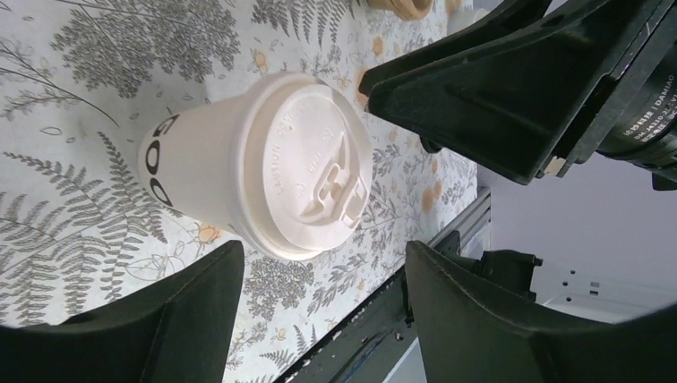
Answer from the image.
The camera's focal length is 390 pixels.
Prompt: is the surface at (287, 145) behind the surface at (524, 292) depth-wise
Return a boolean.
Response: false

Prompt: Depth to the surface at (287, 159), please. (in cm)
Response: 16.4

Prompt: Judging from the image, how far is the surface at (36, 79) from the surface at (99, 318)? (in cm)
Response: 17.4

Prompt: In this picture, how far from the camera is the surface at (239, 200)? (in cm)
Response: 15.3

Prompt: Of the two, the surface at (99, 318) and the surface at (36, 79), which one is farther back?
Response: surface at (36, 79)

Prompt: Give me the depth of the surface at (7, 222). (in cm)
Response: 18.0

Prompt: what is distance between the surface at (239, 200) and the surface at (287, 145)
(in cm)
Response: 3.1

